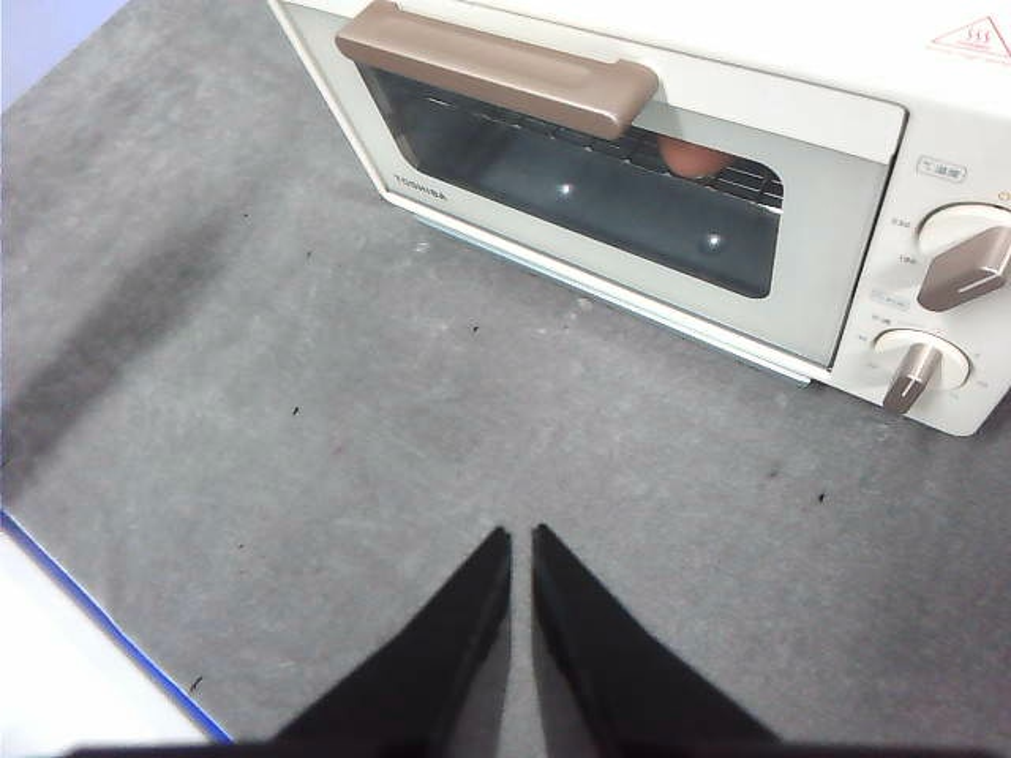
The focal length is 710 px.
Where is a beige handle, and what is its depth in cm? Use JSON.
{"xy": [498, 65], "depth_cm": 26.6}
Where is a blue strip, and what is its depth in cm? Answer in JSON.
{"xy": [111, 632], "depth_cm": 40.2}
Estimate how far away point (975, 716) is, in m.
0.295
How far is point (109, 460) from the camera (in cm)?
45.9
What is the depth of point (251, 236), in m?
0.528
